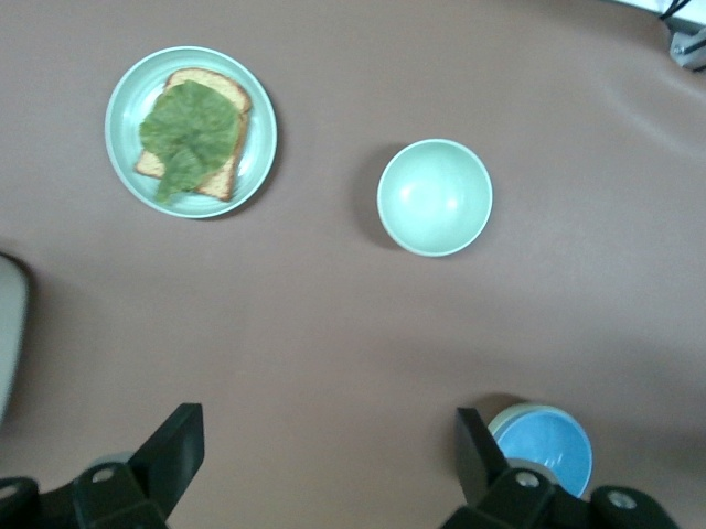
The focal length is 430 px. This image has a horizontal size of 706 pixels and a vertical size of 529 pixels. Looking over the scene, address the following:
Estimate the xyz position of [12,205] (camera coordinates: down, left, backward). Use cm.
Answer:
(-7.9, 42.6, -52.5)

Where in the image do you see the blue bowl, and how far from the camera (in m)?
[547, 445], 0.565 m

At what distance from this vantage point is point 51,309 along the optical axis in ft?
1.779

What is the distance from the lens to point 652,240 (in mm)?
572

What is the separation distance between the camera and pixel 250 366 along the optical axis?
562 mm

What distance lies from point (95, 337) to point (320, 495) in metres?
0.366

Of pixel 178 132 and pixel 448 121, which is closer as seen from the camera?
pixel 178 132

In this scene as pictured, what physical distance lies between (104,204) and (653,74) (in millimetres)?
722

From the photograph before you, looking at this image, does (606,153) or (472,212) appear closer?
(472,212)

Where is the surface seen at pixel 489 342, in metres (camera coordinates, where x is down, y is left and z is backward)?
(0.098, -0.179, -0.575)

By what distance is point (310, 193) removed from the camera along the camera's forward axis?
1.782 ft

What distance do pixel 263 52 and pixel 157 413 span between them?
0.484 metres

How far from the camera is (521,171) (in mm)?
553

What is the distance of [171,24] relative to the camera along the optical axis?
512mm

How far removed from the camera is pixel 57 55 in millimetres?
509

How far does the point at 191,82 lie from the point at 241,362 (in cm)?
34.8

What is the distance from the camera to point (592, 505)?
9.7cm

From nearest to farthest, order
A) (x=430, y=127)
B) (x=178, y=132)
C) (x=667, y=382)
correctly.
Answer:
(x=178, y=132), (x=430, y=127), (x=667, y=382)
